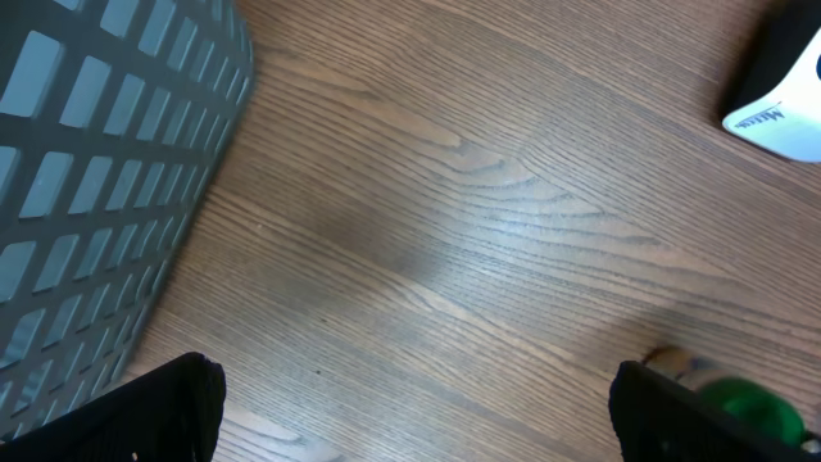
The lateral move that lines the hand up with the grey plastic lattice basket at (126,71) is 4.5 inches left.
In this image, the depth of the grey plastic lattice basket is roughly 6.5 inches.
The gripper's vertical error to the grey plastic lattice basket, expressed in its own frame, is 2.3 inches up.
